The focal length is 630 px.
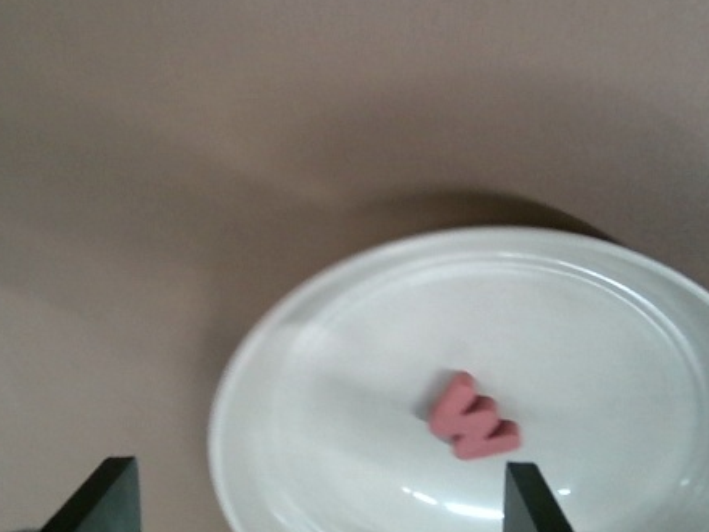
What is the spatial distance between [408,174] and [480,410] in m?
0.09

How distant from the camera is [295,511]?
257mm

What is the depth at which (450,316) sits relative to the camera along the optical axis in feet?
0.70

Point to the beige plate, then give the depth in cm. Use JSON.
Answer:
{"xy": [334, 455], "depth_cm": 24.6}

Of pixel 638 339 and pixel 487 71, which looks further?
pixel 638 339

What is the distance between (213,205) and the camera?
210 mm

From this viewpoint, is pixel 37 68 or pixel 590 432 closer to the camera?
pixel 37 68

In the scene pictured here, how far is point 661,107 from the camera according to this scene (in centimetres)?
18.0

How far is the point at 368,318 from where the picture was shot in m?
0.21

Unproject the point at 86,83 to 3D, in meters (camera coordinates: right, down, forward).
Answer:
(-0.085, -0.058, 0.196)

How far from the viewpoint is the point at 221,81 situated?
0.19 meters

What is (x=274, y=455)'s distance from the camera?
244mm

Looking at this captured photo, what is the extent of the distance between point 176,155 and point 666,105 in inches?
6.00

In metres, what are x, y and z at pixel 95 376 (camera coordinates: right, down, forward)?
(-0.102, 0.043, 0.248)

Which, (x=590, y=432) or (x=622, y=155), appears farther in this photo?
(x=590, y=432)

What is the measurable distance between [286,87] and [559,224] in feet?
0.32

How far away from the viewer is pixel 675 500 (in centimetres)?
23.5
